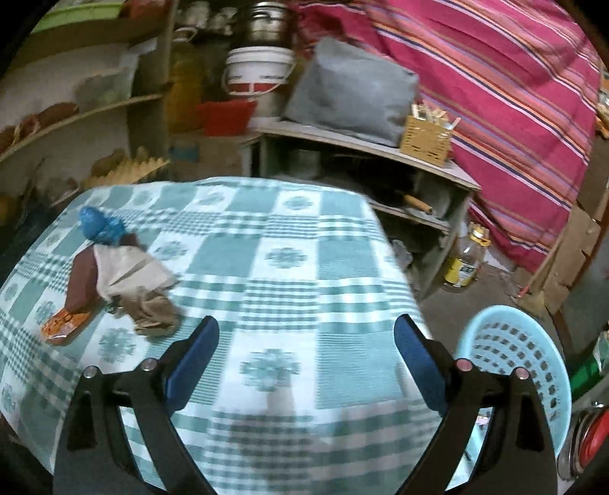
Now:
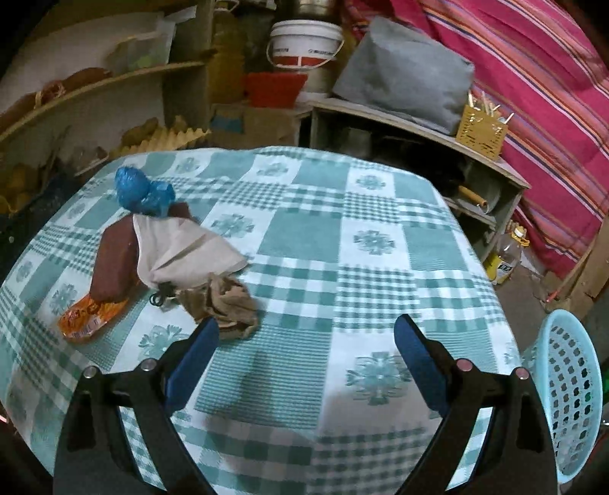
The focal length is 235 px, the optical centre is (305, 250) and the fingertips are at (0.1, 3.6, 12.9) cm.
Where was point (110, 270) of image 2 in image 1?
[79, 288]
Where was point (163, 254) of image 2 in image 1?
[115, 275]
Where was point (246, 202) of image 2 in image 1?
[184, 230]
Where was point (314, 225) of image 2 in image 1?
[236, 246]
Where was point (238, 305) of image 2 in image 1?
[161, 309]
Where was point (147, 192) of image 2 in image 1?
[103, 226]
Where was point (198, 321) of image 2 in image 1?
[137, 322]
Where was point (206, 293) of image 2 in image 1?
[137, 300]
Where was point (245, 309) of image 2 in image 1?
[167, 313]
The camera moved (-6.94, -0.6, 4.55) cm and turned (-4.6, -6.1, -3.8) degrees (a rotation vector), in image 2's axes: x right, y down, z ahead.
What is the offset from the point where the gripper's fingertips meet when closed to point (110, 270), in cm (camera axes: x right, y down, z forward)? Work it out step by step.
Match in image 1: (79, 288)
Lens distortion: too large to triangulate
Depth ≈ 15.4 cm
Right of the camera ≈ -17.4 cm
Down from the camera ≈ 1.9 cm
From the fingertips = (right, down, depth) - fingertips = (-17.4, 1.9, 15.4) - (0.1, 3.6, 12.9) = (-17.5, -1.7, 2.5) cm
Would the fingertips close on that exact spot? no
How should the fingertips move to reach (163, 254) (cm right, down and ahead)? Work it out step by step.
Match in image 1: (115, 275)
Lens distortion: too large to triangulate
Depth ≈ 17.1 cm
Right of the camera ≈ -12.0 cm
Down from the camera ≈ 0.4 cm
From the fingertips = (right, down, depth) - fingertips = (-12.0, 0.4, 17.1) - (0.1, 3.6, 12.9) = (-12.1, -3.2, 4.2) cm
Would the fingertips close on that exact spot? no
